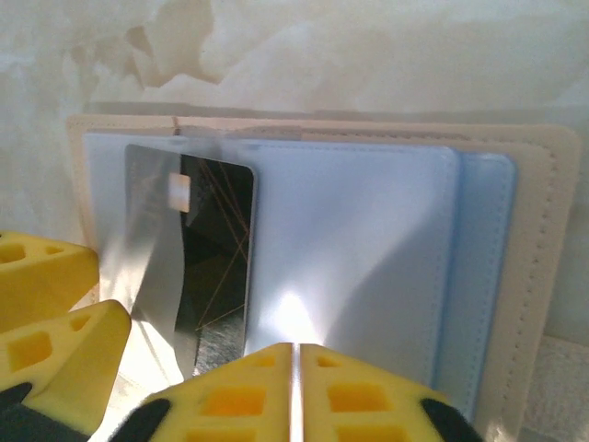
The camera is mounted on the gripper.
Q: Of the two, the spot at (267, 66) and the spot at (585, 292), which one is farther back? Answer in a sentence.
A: Between the spot at (267, 66) and the spot at (585, 292), the object deeper in the scene is the spot at (267, 66).
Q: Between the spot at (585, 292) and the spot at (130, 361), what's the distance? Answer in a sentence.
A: The spot at (130, 361) lies at a distance from the spot at (585, 292) of about 155 millimeters.
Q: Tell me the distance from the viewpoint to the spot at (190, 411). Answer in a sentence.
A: In this image, the depth of the spot at (190, 411) is roughly 60 millimeters.
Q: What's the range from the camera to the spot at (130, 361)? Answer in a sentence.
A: The spot at (130, 361) is at a depth of 149 millimeters.
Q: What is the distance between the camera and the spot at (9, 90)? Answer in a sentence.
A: Looking through the camera, the spot at (9, 90) is about 173 millimeters away.
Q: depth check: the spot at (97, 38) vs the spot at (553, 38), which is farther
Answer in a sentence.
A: As for the spot at (97, 38) and the spot at (553, 38), the farther away is the spot at (97, 38).
